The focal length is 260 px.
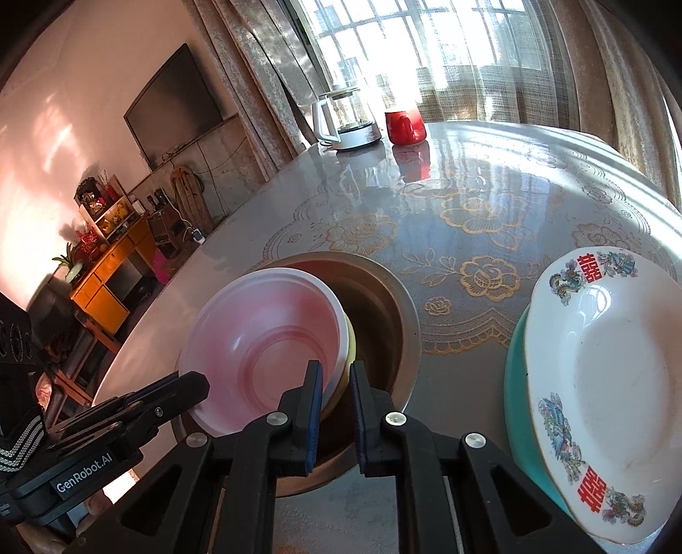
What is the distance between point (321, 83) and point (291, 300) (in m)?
1.09

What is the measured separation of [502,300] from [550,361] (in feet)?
0.31

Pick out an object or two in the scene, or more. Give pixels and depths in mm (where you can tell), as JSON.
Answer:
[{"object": "white plate", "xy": [605, 384]}, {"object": "teal dish", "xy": [518, 384], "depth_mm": 122}]

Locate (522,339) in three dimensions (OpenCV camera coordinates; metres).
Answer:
(0.123, 0.028, 0.139)

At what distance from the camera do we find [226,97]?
3.310ft

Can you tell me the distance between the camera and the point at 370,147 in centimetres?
56.5

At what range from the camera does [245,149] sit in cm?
126.9

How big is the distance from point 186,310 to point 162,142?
1.84 meters

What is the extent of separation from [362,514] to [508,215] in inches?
12.57

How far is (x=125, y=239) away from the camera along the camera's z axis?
192.8 centimetres

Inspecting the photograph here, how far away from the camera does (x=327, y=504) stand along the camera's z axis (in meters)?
0.12

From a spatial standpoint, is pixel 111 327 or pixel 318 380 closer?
pixel 318 380

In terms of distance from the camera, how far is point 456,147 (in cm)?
43.2

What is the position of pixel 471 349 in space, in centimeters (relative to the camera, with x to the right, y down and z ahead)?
(9.6, 3.7, 16.5)

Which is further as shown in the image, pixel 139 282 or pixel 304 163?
pixel 139 282

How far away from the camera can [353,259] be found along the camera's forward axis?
0.612 ft

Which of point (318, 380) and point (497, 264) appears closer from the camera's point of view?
point (318, 380)

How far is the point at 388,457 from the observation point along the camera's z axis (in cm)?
6.7
